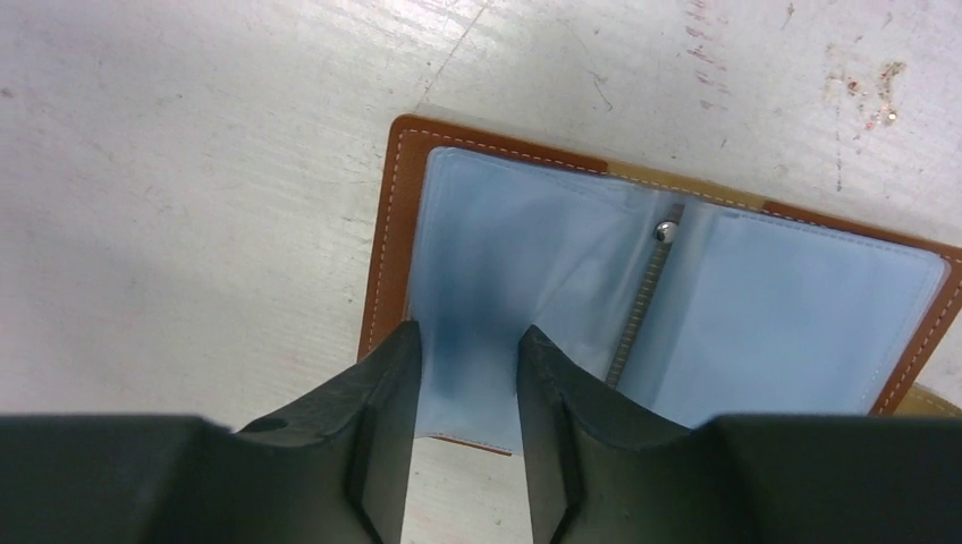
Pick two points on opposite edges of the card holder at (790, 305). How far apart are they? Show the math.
Real size ≈ 14.3 cm
Edge pixels: (408, 286), (888, 376)
Size in pixels = sqrt((888 - 408)^2 + (376 - 286)^2) = 488 px
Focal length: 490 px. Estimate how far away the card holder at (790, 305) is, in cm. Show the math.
Distance from the camera = focal length * real size / size in pixels = 490 * 14.3 / 488 = 14.4 cm
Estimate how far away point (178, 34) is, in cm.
13.1
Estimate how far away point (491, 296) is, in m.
0.146
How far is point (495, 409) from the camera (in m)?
0.160
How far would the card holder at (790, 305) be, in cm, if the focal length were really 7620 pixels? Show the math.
Distance from the camera = focal length * real size / size in pixels = 7620 * 14.3 / 488 = 223.3 cm
